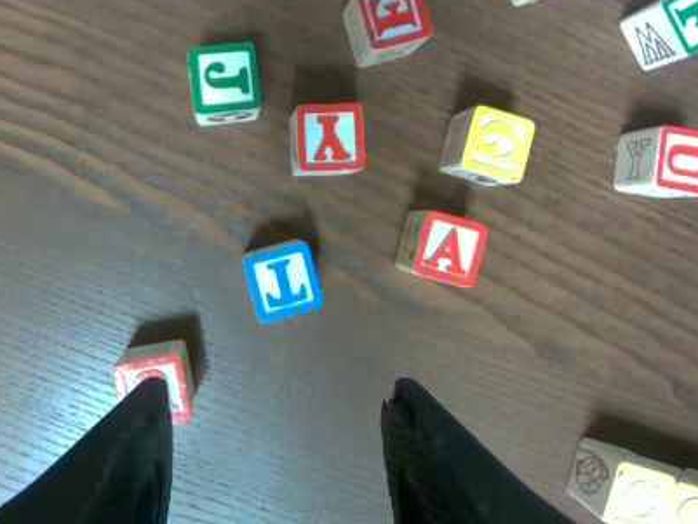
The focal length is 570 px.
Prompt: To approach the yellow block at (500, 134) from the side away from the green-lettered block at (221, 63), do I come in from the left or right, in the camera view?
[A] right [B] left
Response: A

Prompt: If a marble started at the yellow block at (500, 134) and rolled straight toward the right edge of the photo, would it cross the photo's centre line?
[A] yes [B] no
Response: B

